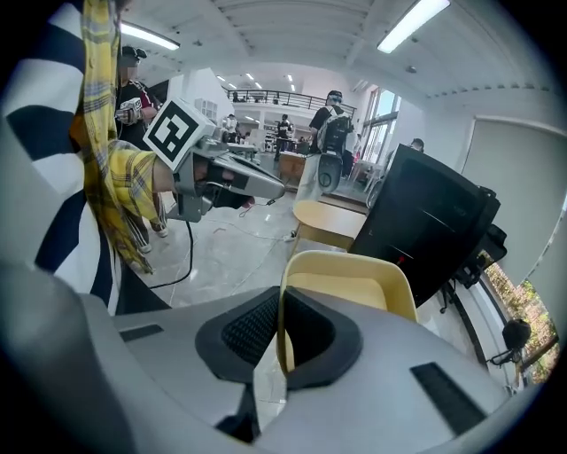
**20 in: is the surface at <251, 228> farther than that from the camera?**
yes

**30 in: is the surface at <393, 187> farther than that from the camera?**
no

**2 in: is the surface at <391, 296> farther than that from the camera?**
yes

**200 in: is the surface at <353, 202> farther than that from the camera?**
no

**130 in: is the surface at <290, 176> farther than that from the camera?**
no

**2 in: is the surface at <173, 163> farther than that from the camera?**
yes

